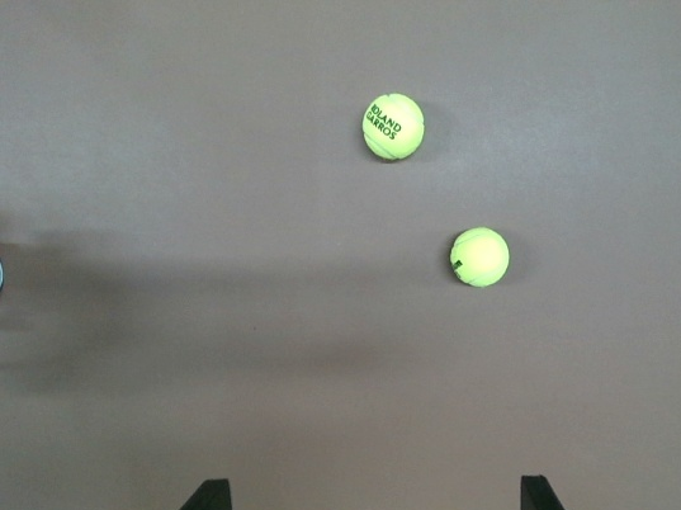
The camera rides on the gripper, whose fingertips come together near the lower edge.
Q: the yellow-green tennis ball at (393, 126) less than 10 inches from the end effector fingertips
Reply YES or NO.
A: NO
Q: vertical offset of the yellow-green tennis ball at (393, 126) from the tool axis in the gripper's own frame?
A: 8.2 inches up
